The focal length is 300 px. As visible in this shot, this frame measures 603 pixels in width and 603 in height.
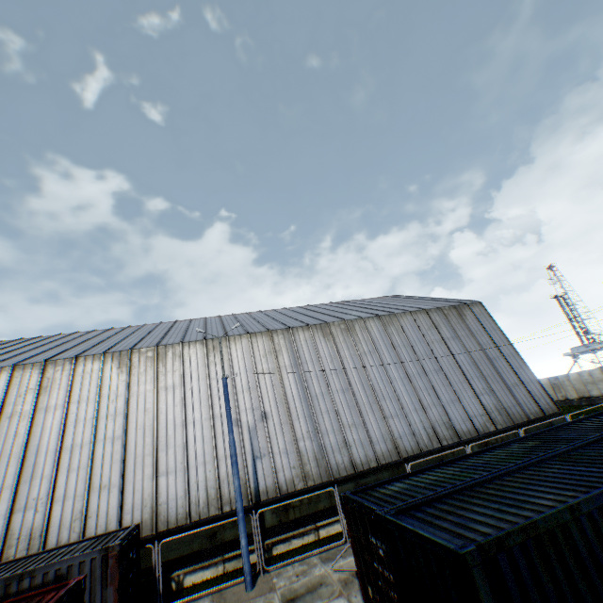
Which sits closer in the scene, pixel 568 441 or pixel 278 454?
pixel 568 441

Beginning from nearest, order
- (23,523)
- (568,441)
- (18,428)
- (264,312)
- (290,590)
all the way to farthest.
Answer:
(568,441), (290,590), (23,523), (18,428), (264,312)

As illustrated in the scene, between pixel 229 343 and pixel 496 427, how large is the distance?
59.5 feet

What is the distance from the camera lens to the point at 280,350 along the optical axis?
20266mm

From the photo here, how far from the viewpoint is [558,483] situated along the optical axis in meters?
6.34

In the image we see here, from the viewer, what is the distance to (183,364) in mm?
18531

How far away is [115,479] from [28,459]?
13.8ft

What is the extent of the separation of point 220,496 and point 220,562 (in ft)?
8.36

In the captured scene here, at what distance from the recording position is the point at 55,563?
29.0 ft

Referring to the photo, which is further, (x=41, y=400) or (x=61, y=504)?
(x=41, y=400)

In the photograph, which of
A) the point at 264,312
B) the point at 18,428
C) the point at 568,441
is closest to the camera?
the point at 568,441

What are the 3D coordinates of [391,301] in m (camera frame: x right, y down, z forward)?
(9.75, -0.05, 32.66)

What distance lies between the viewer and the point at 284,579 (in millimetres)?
11180

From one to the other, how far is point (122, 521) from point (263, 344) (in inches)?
440

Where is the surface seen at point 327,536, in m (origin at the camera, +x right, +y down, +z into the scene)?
(1.22, 11.09, 14.23)

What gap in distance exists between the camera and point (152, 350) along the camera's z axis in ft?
61.5

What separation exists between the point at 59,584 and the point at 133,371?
11916mm

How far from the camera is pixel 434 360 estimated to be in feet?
71.9

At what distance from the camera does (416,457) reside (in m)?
17.6

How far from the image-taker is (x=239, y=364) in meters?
19.2

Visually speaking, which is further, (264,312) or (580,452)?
(264,312)

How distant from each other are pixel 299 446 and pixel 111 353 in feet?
40.7

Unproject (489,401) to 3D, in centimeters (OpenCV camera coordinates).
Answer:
(1287, 687, 2064)
